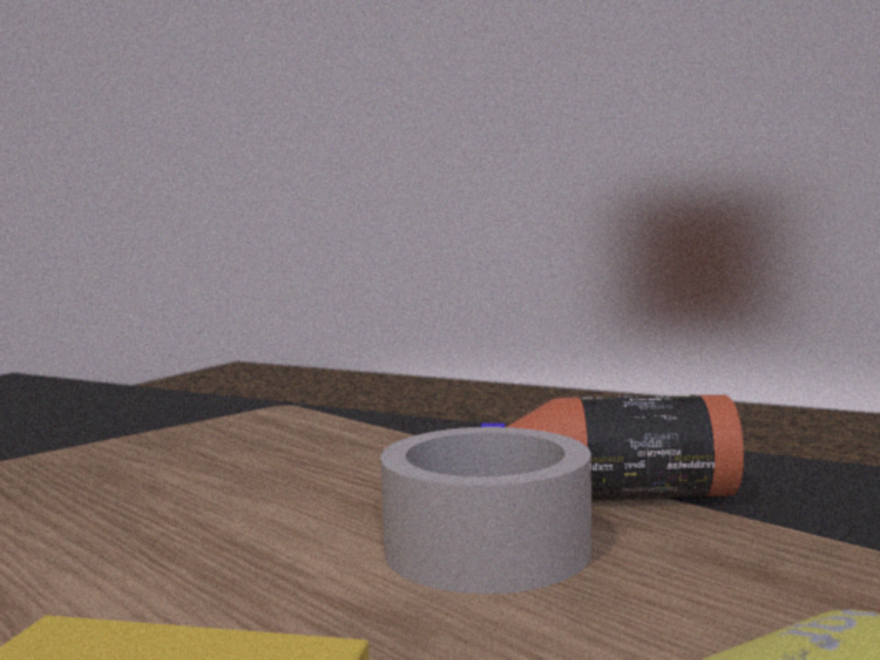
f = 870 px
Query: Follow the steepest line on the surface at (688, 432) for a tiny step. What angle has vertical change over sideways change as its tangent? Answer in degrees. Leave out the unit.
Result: 60
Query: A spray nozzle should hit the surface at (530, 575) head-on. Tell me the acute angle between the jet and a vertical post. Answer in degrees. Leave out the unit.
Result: 90
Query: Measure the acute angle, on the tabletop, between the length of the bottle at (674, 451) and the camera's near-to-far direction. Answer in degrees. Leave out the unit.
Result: 89
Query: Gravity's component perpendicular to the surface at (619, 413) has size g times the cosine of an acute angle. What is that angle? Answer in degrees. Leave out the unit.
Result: 33
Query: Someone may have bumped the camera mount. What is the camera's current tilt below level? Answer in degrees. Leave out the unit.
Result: 8
